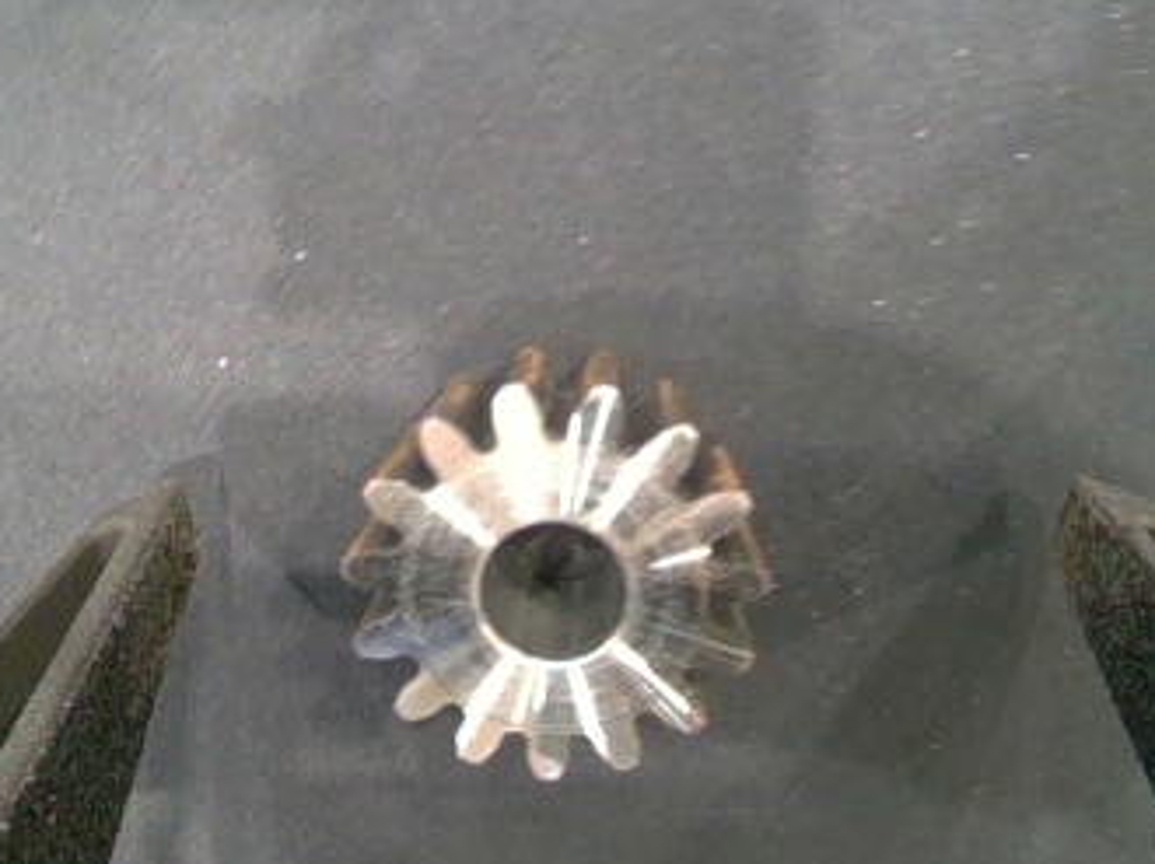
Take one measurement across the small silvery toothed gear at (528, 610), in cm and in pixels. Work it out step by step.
True span ≈ 3.9 cm
Edges: (440, 713), (689, 424)
Apparent span = √((689 - 440)² + (713 - 424)²) = 381 px
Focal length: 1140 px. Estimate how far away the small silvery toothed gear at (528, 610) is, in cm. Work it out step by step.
Distance from the camera = focal length × true span / apparent span = 1140 × 3.9 / 381 = 11.7 cm
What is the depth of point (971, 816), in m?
0.147
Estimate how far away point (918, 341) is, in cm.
12.7
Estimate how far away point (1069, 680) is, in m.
0.139
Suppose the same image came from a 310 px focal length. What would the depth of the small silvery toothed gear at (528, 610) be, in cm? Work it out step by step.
Distance from the camera = focal length × true span / apparent span = 310 × 3.9 / 381 = 3.2 cm
